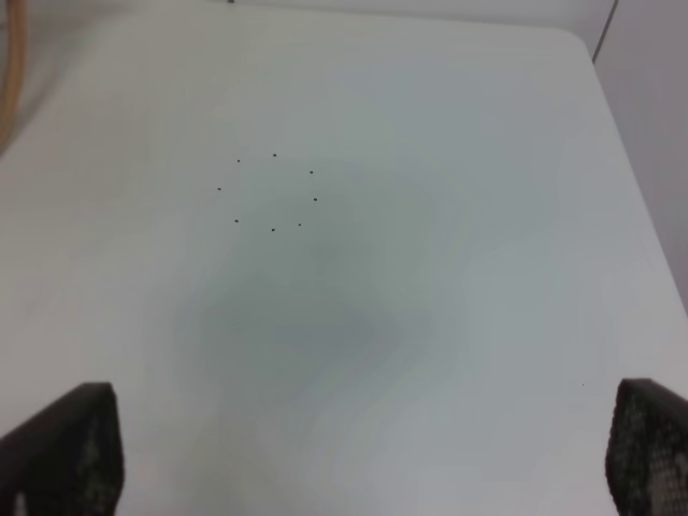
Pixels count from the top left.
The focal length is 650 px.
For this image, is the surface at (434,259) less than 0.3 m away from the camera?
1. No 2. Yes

1.

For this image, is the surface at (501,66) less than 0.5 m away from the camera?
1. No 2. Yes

1.

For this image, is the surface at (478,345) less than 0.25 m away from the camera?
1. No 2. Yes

1.

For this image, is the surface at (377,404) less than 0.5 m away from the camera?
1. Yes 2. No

1.

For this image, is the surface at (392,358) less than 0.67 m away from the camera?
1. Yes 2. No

1.

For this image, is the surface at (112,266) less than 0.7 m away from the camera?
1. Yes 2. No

1.

